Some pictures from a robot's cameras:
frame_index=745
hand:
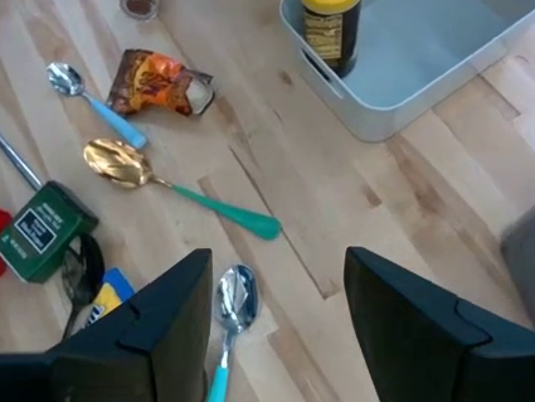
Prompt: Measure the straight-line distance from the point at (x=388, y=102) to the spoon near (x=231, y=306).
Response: ~23.3 centimeters

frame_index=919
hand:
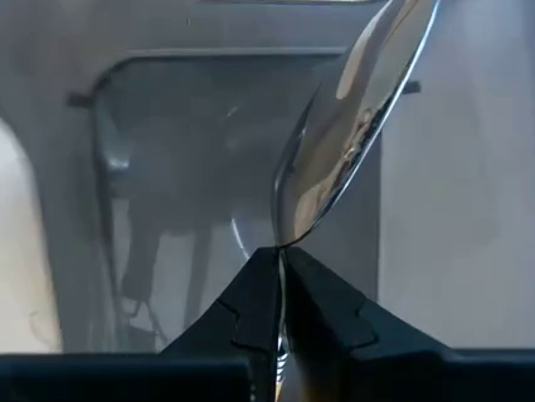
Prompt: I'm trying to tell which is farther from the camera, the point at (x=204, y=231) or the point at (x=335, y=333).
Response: the point at (x=204, y=231)

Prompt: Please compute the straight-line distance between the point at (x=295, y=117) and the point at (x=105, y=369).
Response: ~15.1 centimeters

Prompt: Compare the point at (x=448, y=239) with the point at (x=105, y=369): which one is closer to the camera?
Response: the point at (x=105, y=369)

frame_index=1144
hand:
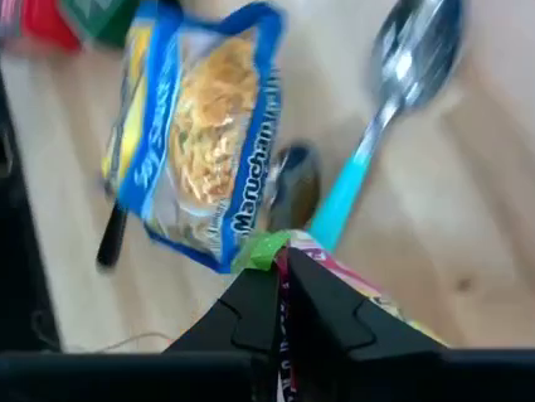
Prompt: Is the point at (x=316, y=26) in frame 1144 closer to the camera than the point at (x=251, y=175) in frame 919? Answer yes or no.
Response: no

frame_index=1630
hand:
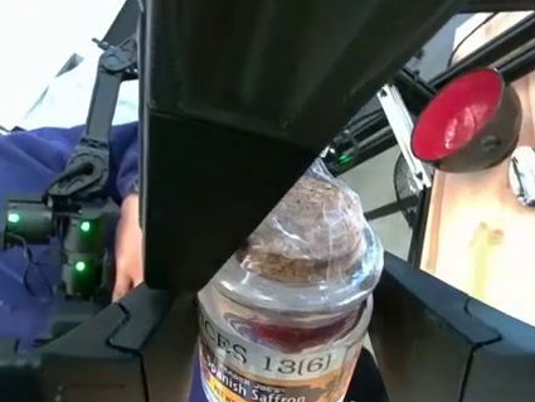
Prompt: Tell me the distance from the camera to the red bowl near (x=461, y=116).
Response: ~47.9 centimeters

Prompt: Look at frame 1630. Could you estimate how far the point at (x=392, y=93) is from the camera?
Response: ~55.2 centimeters

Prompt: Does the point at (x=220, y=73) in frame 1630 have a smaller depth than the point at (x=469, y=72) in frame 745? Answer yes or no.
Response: yes

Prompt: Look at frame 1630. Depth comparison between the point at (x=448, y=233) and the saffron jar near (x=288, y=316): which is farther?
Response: the point at (x=448, y=233)

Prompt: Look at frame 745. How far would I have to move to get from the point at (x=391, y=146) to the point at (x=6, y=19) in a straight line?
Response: ~47.8 centimeters

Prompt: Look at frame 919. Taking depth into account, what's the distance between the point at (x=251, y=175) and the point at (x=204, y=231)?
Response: ~3.0 centimeters

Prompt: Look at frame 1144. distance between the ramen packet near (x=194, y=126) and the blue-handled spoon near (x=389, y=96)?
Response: ~9.4 centimeters

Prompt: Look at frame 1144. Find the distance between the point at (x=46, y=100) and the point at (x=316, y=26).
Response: ~24.3 centimeters

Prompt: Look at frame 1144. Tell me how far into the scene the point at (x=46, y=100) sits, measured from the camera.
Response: ~33.7 centimeters

